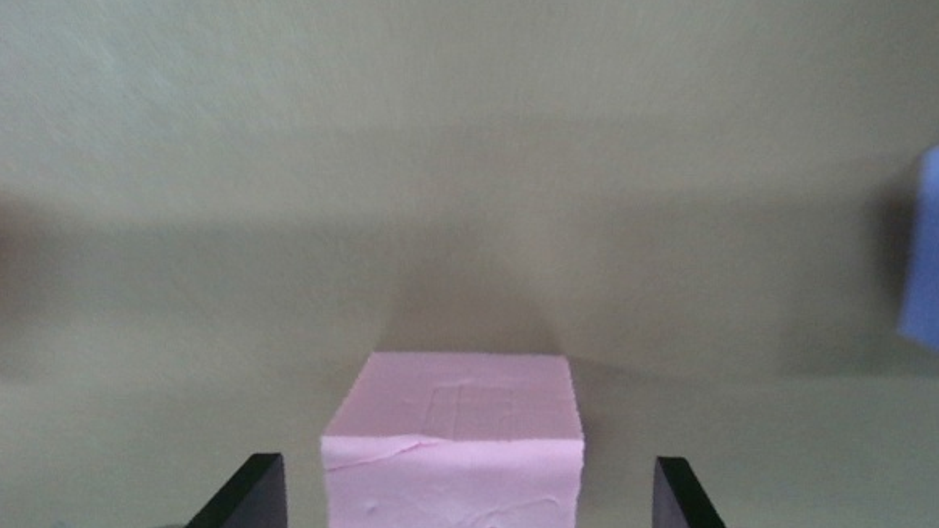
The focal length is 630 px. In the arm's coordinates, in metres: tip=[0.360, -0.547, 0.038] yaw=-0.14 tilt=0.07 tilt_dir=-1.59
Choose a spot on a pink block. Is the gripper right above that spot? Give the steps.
Pink block: pixel (455, 501)
Spot straight below the gripper: (469, 492)
Gap right in the picture: about -0.001 m
Gap up in the picture: about 0.008 m
Picture right, in the arm's axes = (cos(yaw), sin(yaw)) = (cos(-0.14), sin(-0.14)) = (0.990, -0.140)
Picture up, in the arm's axes = (-sin(yaw), cos(yaw)) = (0.140, 0.990)
Move = gap right * picture right + gap up * picture up = -0.001 * (0.990, -0.140) + 0.008 * (0.140, 0.990) = (0.000, 0.008) m
Target = tip + move = (0.360, -0.547) + (0.000, 0.008) = (0.360, -0.539) m
Length of the move = sqrt(0.000^2 + 0.008^2) = 0.008 m
Lined up (within 0.02 m)? 0.008 < 0.02, so yes
